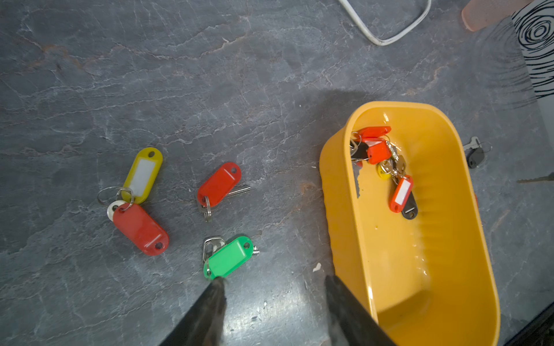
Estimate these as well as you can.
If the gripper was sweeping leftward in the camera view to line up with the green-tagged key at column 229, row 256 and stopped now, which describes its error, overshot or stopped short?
stopped short
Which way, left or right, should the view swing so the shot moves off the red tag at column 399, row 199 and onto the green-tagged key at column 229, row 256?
left
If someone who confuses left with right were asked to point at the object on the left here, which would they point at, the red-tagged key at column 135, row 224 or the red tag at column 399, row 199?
the red tag
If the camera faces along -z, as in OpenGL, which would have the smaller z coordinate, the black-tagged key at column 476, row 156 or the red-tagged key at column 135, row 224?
the black-tagged key
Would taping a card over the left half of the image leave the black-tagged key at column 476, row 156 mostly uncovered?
yes
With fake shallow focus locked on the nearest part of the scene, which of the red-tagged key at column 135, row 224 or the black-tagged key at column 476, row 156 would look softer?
the black-tagged key
